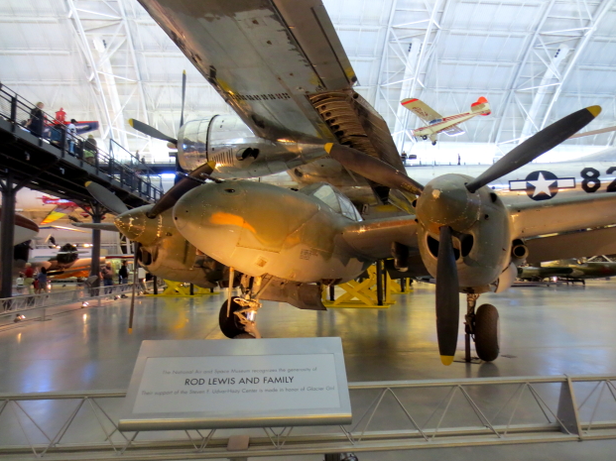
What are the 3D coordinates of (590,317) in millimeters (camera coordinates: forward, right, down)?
(11279, 8288, 2557)

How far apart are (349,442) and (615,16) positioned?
41.5m

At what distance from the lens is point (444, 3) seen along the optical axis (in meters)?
29.0

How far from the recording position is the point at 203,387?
8.01 ft

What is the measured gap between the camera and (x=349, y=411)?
2.34 m

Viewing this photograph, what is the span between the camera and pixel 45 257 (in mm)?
31572

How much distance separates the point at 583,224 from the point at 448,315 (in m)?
2.64

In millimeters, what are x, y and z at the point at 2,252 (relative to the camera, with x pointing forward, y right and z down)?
(11266, -8928, 636)

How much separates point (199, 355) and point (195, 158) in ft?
21.7

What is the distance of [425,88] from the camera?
111ft

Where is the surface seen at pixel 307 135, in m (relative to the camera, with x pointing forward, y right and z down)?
(7.42, -0.02, -1.84)

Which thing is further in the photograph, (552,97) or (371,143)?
(552,97)

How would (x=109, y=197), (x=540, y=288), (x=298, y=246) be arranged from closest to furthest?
(x=298, y=246)
(x=109, y=197)
(x=540, y=288)

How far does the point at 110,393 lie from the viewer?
284cm

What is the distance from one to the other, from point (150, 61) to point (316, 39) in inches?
1312

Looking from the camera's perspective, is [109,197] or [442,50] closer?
[109,197]

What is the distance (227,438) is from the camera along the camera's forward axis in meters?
2.76

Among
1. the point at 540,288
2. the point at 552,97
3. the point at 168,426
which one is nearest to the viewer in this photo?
the point at 168,426

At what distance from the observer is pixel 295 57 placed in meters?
5.42

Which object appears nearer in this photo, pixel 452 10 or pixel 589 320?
pixel 589 320

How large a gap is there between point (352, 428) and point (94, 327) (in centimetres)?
869

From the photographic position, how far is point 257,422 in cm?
226

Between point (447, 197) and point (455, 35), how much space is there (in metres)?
33.5
